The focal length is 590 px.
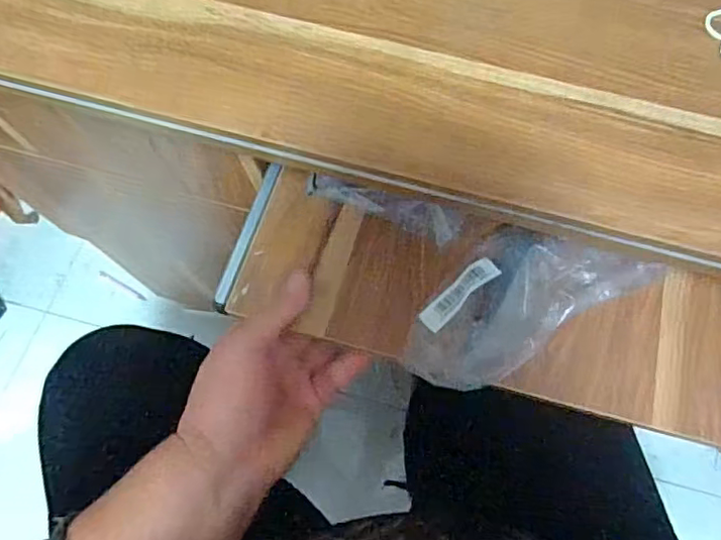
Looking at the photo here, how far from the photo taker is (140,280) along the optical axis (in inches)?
44.62

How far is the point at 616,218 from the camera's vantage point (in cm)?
28.3

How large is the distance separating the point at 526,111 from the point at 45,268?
3.311 feet

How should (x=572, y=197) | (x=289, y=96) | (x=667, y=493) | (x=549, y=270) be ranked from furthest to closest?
1. (x=667, y=493)
2. (x=549, y=270)
3. (x=289, y=96)
4. (x=572, y=197)

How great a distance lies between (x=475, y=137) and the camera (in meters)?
0.305

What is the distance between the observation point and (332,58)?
32.5 centimetres

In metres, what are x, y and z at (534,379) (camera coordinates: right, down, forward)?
(0.108, 0.066, 0.360)

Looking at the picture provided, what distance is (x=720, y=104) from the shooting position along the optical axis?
0.306 metres

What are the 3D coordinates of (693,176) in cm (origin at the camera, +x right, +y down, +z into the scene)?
(17.3, -4.9, 28.9)

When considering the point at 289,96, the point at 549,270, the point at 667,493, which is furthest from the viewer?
the point at 667,493

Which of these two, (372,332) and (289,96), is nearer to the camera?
(289,96)

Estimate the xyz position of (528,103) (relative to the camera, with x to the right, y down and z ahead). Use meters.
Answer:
(0.092, -0.090, 0.307)

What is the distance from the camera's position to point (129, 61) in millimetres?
335

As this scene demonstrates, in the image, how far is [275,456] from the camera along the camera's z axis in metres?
0.350

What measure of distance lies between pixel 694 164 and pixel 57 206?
1029mm

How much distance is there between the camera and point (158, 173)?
1075 mm

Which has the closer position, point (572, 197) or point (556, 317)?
point (572, 197)

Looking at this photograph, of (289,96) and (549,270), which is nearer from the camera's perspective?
(289,96)

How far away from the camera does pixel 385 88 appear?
12.50 inches

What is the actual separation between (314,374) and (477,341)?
112 millimetres

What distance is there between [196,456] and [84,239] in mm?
862

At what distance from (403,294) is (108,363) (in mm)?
313

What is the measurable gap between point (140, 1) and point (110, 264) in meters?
0.846
